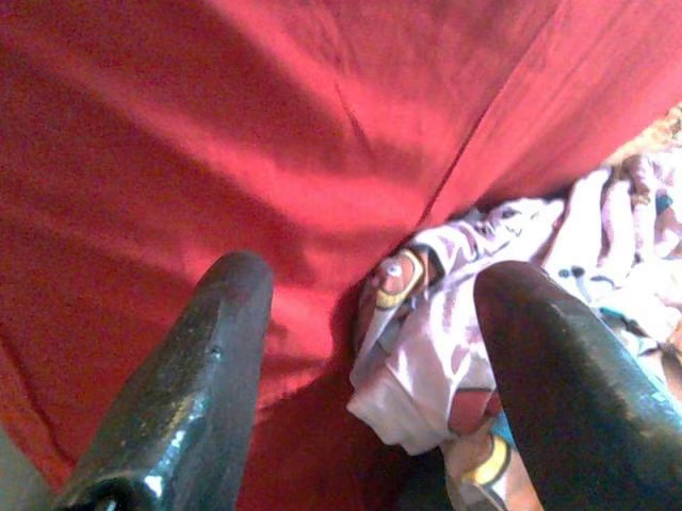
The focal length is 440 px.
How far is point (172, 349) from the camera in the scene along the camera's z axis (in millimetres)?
66

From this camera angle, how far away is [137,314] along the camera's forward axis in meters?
0.20

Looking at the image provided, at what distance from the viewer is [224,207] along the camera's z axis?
18.2 cm

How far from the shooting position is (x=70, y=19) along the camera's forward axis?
0.375 feet

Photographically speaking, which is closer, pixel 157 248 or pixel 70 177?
pixel 70 177

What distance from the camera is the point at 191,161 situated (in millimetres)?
159

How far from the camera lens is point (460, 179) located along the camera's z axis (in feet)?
1.11

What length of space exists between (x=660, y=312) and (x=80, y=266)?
0.48 m

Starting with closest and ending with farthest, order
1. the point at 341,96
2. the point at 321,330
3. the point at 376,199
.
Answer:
the point at 341,96
the point at 376,199
the point at 321,330

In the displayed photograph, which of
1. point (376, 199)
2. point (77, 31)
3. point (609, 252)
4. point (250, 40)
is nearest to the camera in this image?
point (77, 31)

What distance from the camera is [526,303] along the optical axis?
0.08 m

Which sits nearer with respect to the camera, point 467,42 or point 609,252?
point 467,42

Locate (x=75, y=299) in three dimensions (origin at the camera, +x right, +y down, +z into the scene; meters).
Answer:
(-0.115, 0.020, 0.187)

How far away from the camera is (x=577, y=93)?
362mm

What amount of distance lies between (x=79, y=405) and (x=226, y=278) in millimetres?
220

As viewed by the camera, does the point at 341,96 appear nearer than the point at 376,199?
Yes

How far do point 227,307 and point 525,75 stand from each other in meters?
0.26

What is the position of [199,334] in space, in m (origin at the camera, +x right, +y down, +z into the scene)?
(-0.022, 0.013, 0.068)

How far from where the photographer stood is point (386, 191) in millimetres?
261

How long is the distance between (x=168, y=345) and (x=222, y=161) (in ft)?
0.37

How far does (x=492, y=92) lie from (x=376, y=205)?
95mm

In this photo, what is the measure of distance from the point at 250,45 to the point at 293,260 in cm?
12.9

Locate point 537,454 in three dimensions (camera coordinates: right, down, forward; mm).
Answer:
(35, 36, 76)
